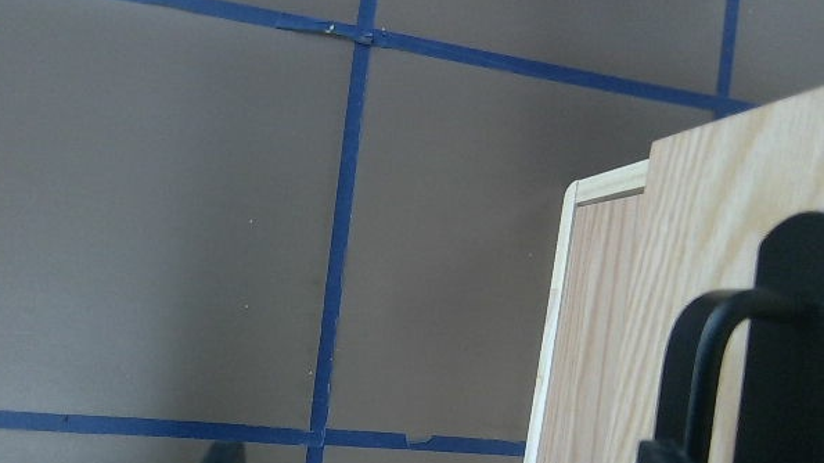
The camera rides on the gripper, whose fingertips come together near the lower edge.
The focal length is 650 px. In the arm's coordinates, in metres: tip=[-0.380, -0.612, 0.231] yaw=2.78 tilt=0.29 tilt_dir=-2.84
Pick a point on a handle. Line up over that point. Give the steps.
Handle: at (712, 350)
Spot straight below the gripper: (333, 361)
Gap right in the image ≈ 0.066 m
Gap up in the image ≈ 0.026 m
Image right, in the arm's axes = (cos(yaw), sin(yaw)) = (cos(2.78), sin(2.78)) = (-0.935, 0.354)
Image up, in the arm's axes = (-sin(yaw), cos(yaw)) = (-0.354, -0.935)
Move = gap right · image right + gap up · image up = 0.066 · (-0.935, 0.354) + 0.026 · (-0.354, -0.935) = (-0.071, -0.001) m
New position = tip + move = (-0.380, -0.612) + (-0.071, -0.001) = (-0.451, -0.613) m
Length of the move = √((-0.071)² + (-0.001)²) = 0.071 m
Already lined up (within 0.02 m)? 0.071 ≥ 0.02, so no
